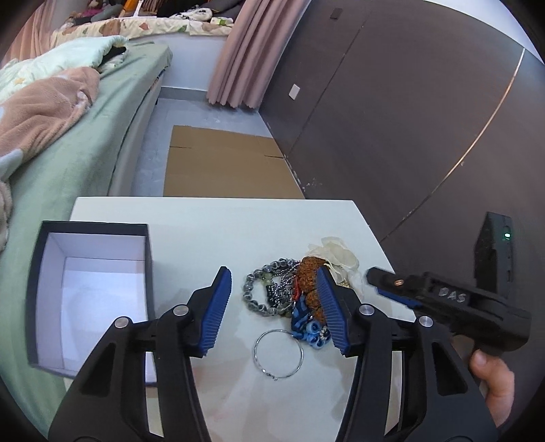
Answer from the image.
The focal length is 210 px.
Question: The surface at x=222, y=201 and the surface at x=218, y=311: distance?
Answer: ~193 millimeters

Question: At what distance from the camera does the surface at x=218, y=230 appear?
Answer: ~235 millimeters

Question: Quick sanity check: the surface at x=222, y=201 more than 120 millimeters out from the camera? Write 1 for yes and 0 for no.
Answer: 1

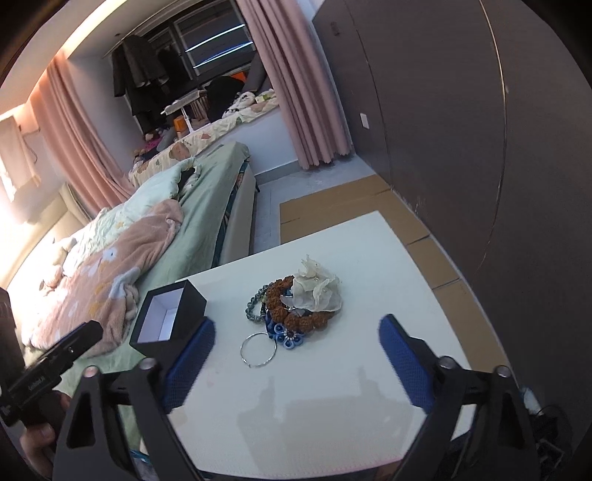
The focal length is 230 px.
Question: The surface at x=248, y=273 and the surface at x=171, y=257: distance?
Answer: ~304 millimeters

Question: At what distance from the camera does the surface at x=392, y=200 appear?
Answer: ~1130 millimeters

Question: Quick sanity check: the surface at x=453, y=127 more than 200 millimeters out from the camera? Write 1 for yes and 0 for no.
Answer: 1

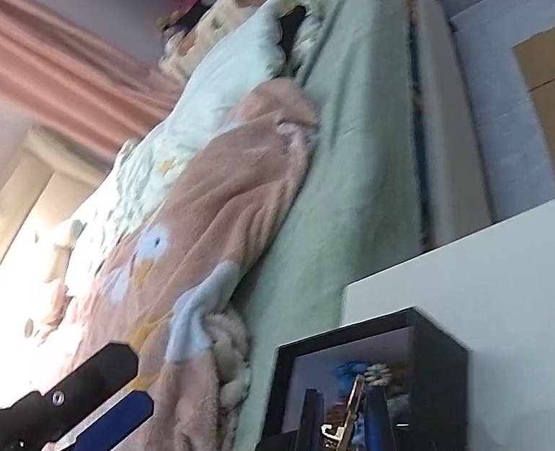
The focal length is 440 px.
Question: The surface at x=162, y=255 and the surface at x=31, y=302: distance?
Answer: ~1342 millimeters

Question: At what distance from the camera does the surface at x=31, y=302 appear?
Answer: ~1564 millimeters

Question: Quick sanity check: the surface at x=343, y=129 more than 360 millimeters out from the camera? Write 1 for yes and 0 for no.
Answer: 1

